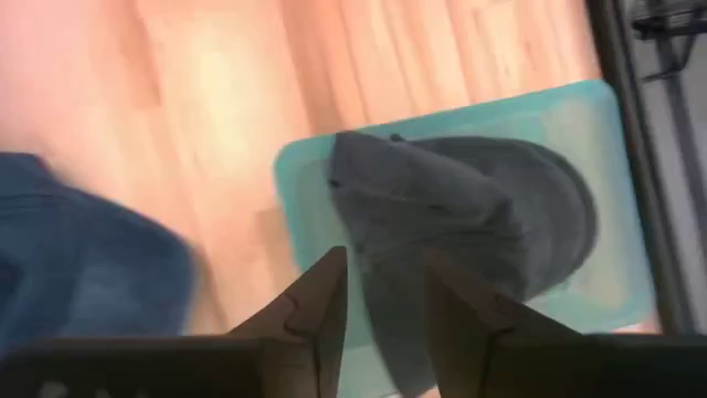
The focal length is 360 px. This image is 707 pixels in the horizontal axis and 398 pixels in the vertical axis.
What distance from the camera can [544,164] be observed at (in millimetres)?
273

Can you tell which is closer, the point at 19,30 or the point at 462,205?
the point at 462,205

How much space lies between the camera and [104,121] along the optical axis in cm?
28.8

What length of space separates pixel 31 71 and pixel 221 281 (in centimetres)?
22.5

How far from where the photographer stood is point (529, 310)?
0.220ft

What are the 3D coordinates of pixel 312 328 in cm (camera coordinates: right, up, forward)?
(-0.7, -2.1, 5.9)

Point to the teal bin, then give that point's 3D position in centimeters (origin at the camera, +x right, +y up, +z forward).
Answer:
(298, 187), at (-4.0, 1.0, 26.6)

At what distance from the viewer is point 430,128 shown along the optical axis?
0.278m

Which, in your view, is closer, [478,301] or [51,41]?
[478,301]

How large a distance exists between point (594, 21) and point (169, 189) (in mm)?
410

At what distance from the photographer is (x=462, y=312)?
0.073 meters

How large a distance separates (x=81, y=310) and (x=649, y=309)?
1.507 feet

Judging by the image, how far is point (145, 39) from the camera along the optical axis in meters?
0.292

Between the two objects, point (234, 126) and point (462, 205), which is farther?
point (234, 126)

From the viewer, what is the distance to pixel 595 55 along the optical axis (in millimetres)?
335

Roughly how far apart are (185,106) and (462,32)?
0.821 feet

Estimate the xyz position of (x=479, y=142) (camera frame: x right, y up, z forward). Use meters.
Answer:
(0.096, 0.044, 0.268)

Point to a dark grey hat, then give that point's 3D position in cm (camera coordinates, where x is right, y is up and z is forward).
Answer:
(464, 210), at (7.3, -0.6, 23.3)

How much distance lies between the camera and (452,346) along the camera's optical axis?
0.258ft
